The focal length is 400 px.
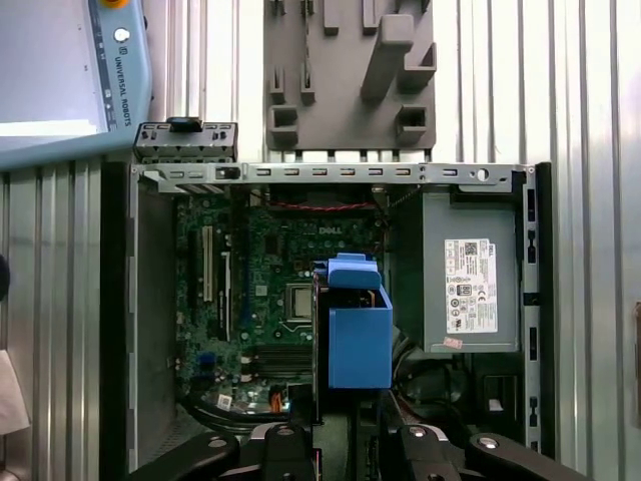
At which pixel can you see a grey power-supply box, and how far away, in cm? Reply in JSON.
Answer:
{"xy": [469, 292], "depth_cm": 32.6}

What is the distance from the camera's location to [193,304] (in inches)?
17.97

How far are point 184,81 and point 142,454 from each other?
1.334 ft

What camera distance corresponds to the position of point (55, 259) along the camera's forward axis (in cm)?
47.7

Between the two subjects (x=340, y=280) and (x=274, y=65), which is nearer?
(x=340, y=280)

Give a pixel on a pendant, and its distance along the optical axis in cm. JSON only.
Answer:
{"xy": [60, 80], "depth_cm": 45.3}

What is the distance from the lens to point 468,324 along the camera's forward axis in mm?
325

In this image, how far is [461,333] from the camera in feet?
1.066

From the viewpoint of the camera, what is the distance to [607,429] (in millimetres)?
488

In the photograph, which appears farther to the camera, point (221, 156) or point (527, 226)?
point (221, 156)

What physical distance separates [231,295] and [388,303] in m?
0.290

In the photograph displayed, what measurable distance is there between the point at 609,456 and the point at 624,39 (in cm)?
52.5

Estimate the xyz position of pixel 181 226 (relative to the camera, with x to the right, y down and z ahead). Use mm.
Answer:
(-163, -22, 463)

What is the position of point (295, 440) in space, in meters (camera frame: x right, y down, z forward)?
(-0.007, 0.052, 0.106)

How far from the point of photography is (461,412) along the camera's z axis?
458 millimetres

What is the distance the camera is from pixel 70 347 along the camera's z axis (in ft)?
1.559

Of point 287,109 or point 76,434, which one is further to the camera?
point 76,434

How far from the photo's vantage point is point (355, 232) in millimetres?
466

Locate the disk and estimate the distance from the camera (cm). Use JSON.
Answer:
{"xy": [358, 336], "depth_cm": 12.0}

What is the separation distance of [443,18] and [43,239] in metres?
0.565
